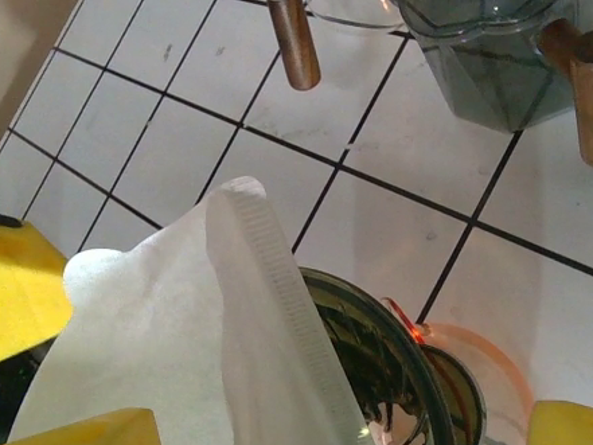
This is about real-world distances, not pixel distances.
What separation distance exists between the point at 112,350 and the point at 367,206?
224 mm

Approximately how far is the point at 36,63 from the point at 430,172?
54.2cm

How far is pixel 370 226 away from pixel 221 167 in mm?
139

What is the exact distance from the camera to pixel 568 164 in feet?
0.910

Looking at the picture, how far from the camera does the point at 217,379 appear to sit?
5.02 inches

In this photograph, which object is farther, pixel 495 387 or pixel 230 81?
pixel 230 81

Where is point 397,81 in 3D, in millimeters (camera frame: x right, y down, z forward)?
(67, -93, 350)

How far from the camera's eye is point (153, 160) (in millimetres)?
453

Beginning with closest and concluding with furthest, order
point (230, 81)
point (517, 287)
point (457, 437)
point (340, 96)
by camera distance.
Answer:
1. point (457, 437)
2. point (517, 287)
3. point (340, 96)
4. point (230, 81)

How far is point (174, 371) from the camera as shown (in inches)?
5.14

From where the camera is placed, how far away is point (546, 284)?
0.266 metres

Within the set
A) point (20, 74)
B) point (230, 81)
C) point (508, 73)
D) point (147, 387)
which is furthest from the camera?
point (20, 74)

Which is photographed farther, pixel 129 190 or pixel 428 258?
pixel 129 190

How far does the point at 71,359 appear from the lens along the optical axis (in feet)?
0.443

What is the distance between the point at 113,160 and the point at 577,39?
15.38 inches

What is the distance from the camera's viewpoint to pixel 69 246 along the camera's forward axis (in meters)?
0.480

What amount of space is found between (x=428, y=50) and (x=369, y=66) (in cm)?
11.2

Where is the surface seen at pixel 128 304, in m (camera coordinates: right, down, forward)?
(-0.042, 0.020, 0.134)

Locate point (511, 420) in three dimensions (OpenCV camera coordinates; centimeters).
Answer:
(10.7, 9.8, 25.4)

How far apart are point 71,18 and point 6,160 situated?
0.169 m

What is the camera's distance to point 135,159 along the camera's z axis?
1.533 ft

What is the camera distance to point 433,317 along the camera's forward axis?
0.291 meters

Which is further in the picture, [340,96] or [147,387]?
[340,96]
